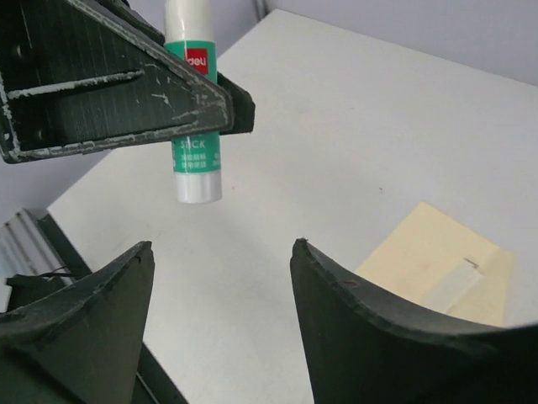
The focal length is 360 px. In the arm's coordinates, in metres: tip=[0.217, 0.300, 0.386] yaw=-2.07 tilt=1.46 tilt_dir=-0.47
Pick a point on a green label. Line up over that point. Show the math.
Green label: at (196, 149)
Where the gripper would land: (308, 376)
Error right in the picture: about 0.000 m
Error up in the picture: about 0.026 m
Picture right, in the arm's axes = (cos(yaw), sin(yaw)) = (cos(-2.07), sin(-2.07)) = (-0.479, -0.878)
Picture up, in the arm's axes = (-sin(yaw), cos(yaw)) = (0.878, -0.479)
Move = error right * picture right + error up * picture up = 0.000 * (-0.479, -0.878) + 0.026 * (0.878, -0.479) = (0.023, -0.012) m
Goal = tip + move = (0.217, 0.300) + (0.023, -0.012) = (0.240, 0.288) m
Length of the move = sqrt(0.023^2 + (-0.012)^2) = 0.026 m
Already lined up (within 0.02 m)? 0.026 >= 0.02, so no
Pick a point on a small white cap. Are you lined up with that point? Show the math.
Small white cap: at (198, 185)
Where the gripper would land: (308, 376)
Error right in the picture: about -0.002 m
Error up in the picture: about 0.017 m
Picture right, in the arm's axes = (cos(yaw), sin(yaw)) = (cos(-2.07), sin(-2.07)) = (-0.479, -0.878)
Picture up, in the arm's axes = (-sin(yaw), cos(yaw)) = (0.878, -0.479)
Move = error right * picture right + error up * picture up = -0.002 * (-0.479, -0.878) + 0.017 * (0.878, -0.479) = (0.016, -0.006) m
Goal = tip + move = (0.217, 0.300) + (0.016, -0.006) = (0.233, 0.294) m
Length of the move = sqrt(0.016^2 + (-0.006)^2) = 0.017 m
Lined up (within 0.02 m)? 0.017 < 0.02, so yes
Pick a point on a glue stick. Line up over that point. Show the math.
Glue stick: at (183, 24)
Where the gripper would land: (308, 376)
Error right in the picture: about 0.005 m, after correcting for the viewing angle (in raw pixels, the point is left of the landing spot)
Error up in the picture: about 0.057 m
Picture right, in the arm's axes = (cos(yaw), sin(yaw)) = (cos(-2.07), sin(-2.07)) = (-0.479, -0.878)
Picture up, in the arm's axes = (-sin(yaw), cos(yaw)) = (0.878, -0.479)
Move = error right * picture right + error up * picture up = 0.005 * (-0.479, -0.878) + 0.057 * (0.878, -0.479) = (0.048, -0.032) m
Goal = tip + move = (0.217, 0.300) + (0.048, -0.032) = (0.265, 0.268) m
Length of the move = sqrt(0.048^2 + (-0.032)^2) = 0.058 m
Already lined up (within 0.02 m)? 0.058 >= 0.02, so no
